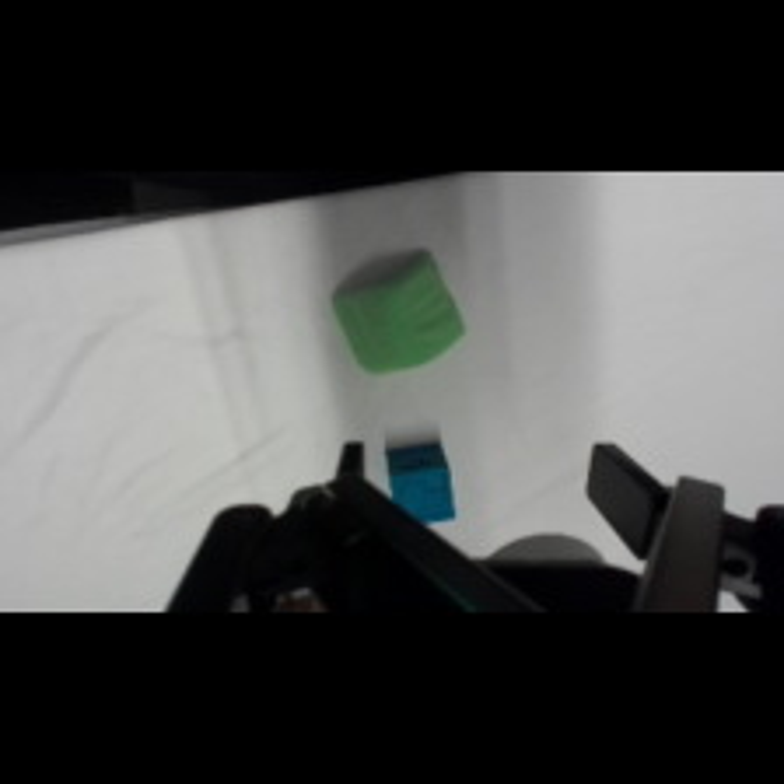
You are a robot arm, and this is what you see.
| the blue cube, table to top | 49 millimeters |
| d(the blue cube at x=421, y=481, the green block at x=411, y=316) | 148 millimeters |
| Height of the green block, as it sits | 44 millimeters |
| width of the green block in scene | 99 millimeters |
